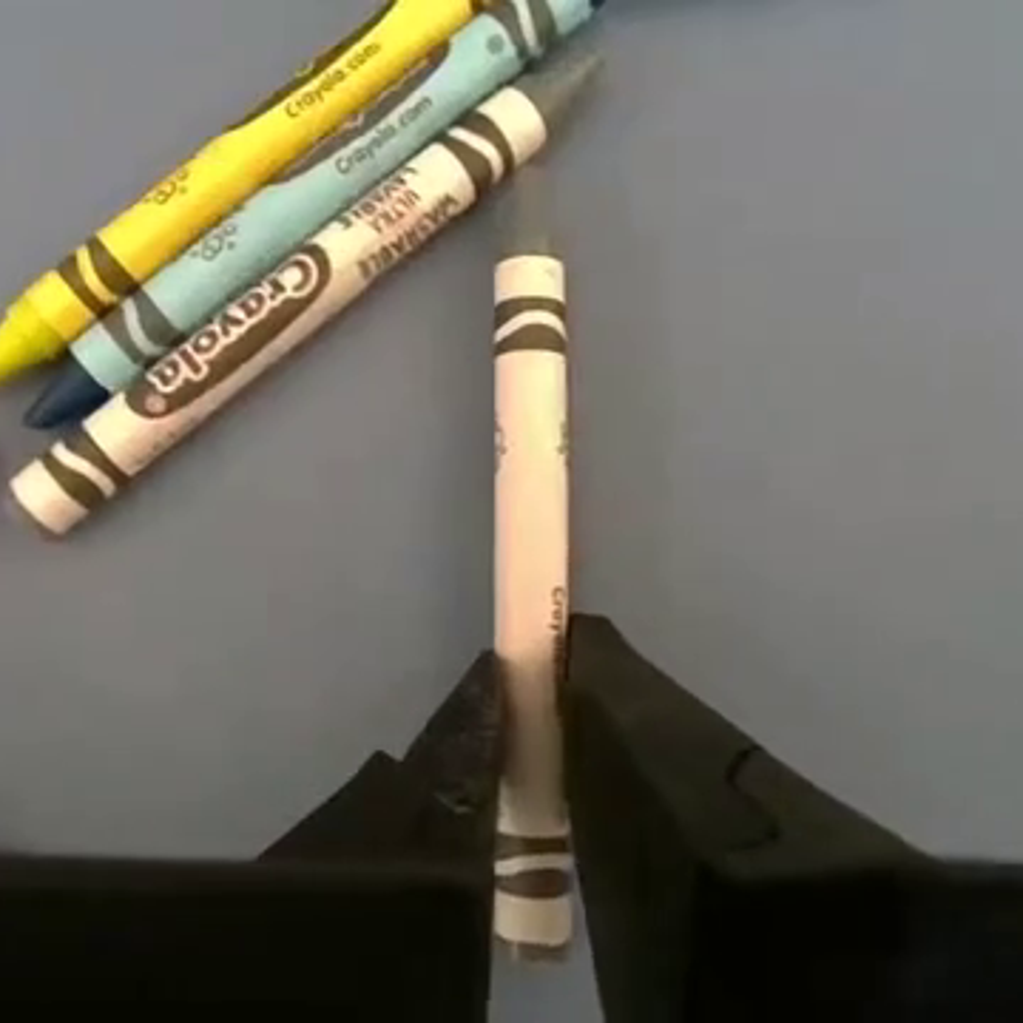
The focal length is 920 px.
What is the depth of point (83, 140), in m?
0.113
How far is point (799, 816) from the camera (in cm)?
6.4
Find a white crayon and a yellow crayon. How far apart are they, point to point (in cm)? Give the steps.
White crayon: pixel (274, 316), depth ≈ 10.5 cm
Yellow crayon: pixel (149, 237), depth ≈ 10.6 cm
Offset in the image plane ≈ 1.7 cm
Depth offset = 10.6 − 10.5 = 0.1 cm
Distance = √(offset in the image plane² + depth offset²) = √(1.7² + 0.1²) = 1.7 cm
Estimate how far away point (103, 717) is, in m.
0.107
